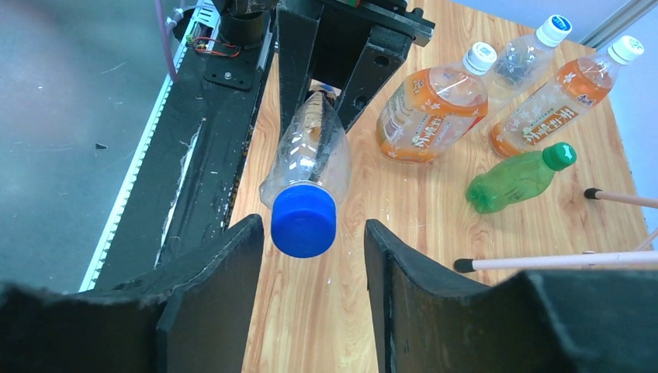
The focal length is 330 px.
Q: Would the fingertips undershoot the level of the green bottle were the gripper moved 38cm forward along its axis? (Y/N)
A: N
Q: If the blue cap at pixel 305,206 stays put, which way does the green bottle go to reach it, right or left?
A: left
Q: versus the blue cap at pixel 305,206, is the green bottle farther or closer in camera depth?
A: farther
